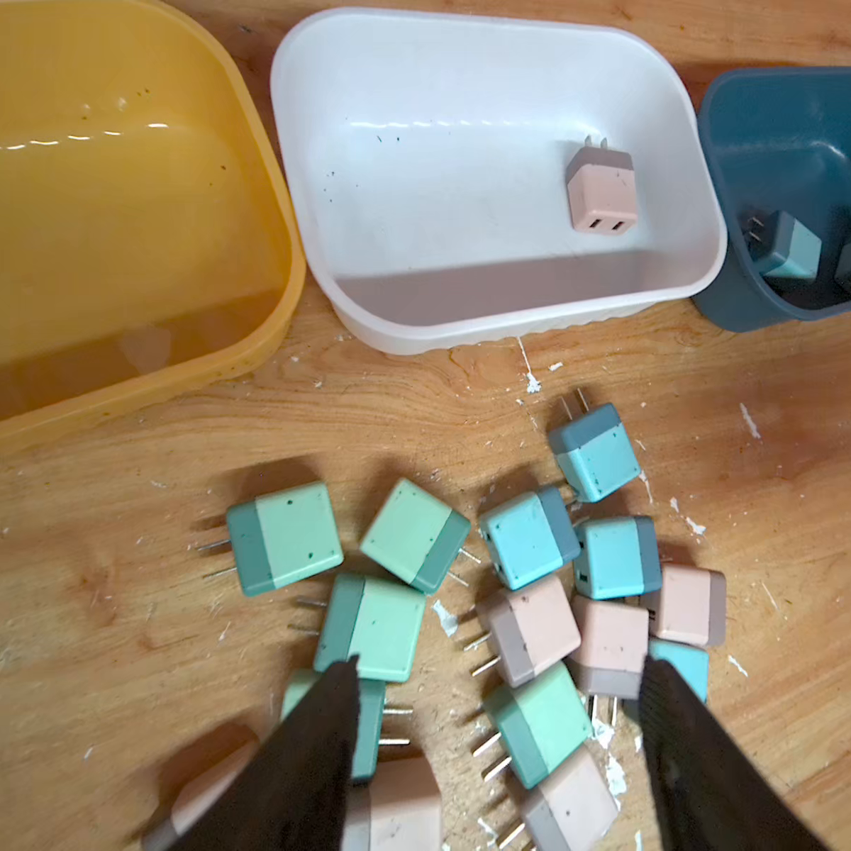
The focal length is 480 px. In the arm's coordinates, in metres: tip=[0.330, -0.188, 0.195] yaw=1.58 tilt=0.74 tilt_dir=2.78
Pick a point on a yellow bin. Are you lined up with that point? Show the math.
Yellow bin: pixel (54, 249)
Where the gripper would land, going straight down: (399, 587)
Offset right in the image ~ -0.173 m
Offset up in the image ~ 0.155 m
Image right, in the arm's axes = (cos(yaw), sin(yaw)) = (cos(1.58), sin(1.58)) = (-0.009, 1.000)
Image up, in the arm's axes = (-sin(yaw), cos(yaw)) = (-1.000, -0.009)
Move = offset right * image right + offset up * image up = -0.173 * (-0.009, 1.000) + 0.155 * (-1.000, -0.009) = (-0.153, -0.174) m
New position = tip + move = (0.330, -0.188) + (-0.153, -0.174) = (0.177, -0.362) m
Length of the move = sqrt((-0.153)**2 + (-0.174)**2) = 0.232 m
Lined up (within 0.02 m)? 0.232 >= 0.02, so no
